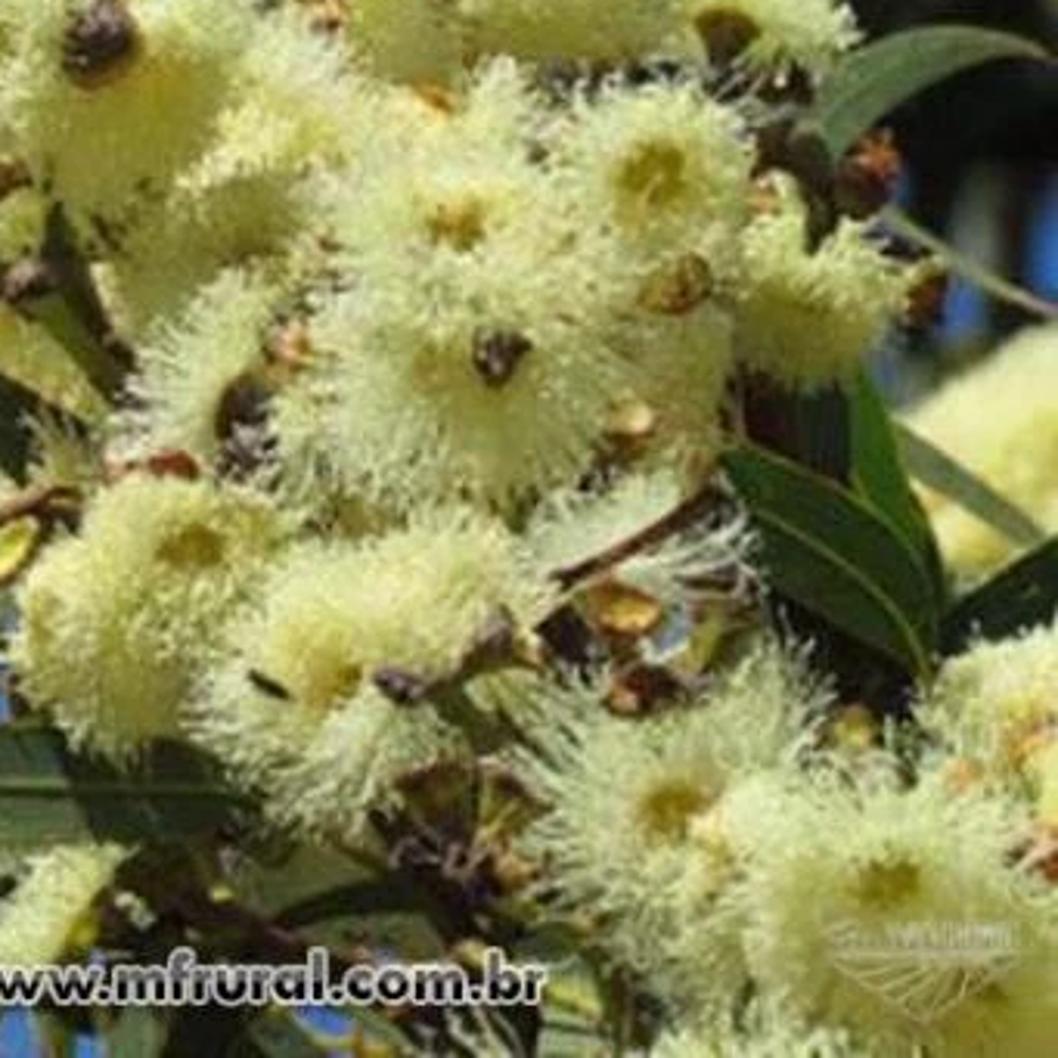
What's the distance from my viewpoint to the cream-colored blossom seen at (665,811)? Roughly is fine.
86 cm from the camera.

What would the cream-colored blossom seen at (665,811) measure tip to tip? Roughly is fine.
I'd guess 3 cm.

